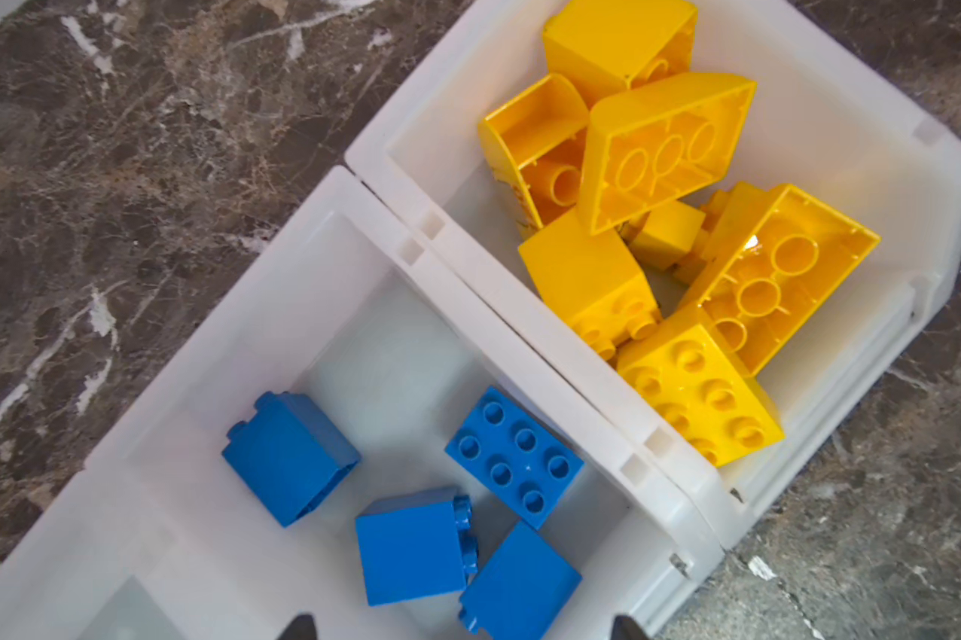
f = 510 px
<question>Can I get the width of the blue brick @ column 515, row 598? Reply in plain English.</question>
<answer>roughly 1.3 inches</answer>
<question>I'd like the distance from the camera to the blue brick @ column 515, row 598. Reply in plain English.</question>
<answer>Depth: 8.0 inches.</answer>
